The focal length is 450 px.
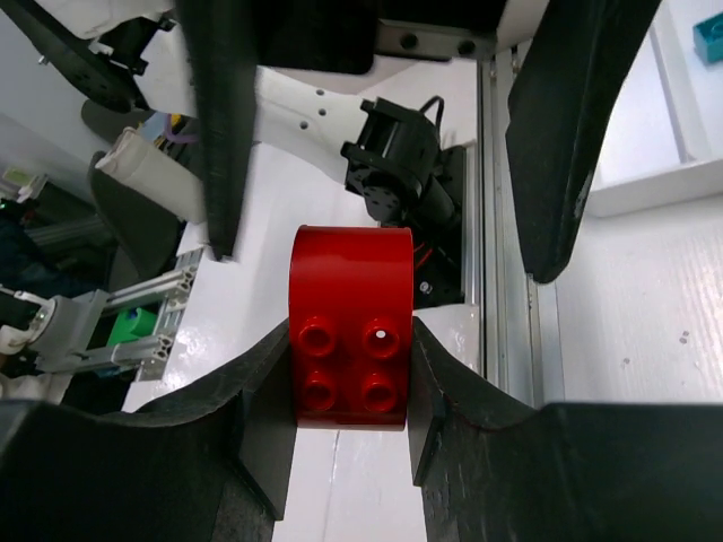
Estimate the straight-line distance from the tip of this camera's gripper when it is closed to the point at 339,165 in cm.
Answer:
25.9

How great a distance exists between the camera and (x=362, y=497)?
388 mm

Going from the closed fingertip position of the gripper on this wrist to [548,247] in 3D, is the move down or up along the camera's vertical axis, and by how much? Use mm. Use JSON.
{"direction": "up", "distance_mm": 24}

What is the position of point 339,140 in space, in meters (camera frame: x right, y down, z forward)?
(-0.027, -0.107, 0.373)

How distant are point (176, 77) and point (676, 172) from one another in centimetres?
39.3

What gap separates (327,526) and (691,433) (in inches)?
17.00

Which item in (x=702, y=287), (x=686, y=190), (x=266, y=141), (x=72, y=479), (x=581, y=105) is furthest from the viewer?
(x=266, y=141)

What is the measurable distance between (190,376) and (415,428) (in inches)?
23.51

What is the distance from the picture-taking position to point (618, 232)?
14.47 inches

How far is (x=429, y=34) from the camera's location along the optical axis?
0.145 meters

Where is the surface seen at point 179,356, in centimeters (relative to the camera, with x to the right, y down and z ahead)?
(-29.0, 13.3, 66.6)

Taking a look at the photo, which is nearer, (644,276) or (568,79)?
(568,79)

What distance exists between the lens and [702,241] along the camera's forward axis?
32.8 centimetres

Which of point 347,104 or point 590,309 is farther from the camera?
point 347,104

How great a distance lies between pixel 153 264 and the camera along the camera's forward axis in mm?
1688

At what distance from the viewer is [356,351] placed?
0.116 m

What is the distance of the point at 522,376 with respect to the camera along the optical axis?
366 millimetres

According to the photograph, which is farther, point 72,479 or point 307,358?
point 307,358

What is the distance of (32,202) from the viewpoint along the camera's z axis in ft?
7.617

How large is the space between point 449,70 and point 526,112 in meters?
0.524

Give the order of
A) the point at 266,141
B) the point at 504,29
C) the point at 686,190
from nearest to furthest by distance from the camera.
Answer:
the point at 686,190 → the point at 266,141 → the point at 504,29

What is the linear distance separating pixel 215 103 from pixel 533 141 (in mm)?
84

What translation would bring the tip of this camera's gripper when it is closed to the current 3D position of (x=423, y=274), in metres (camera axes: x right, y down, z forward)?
(0.059, -0.012, 0.309)

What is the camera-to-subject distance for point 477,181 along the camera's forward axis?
0.486 meters

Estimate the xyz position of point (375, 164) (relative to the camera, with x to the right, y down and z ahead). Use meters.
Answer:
(0.003, -0.085, 0.363)

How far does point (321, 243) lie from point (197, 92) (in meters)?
0.046

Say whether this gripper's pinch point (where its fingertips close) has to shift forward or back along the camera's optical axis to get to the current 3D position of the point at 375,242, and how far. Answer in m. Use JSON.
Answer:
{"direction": "back", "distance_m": 0.029}
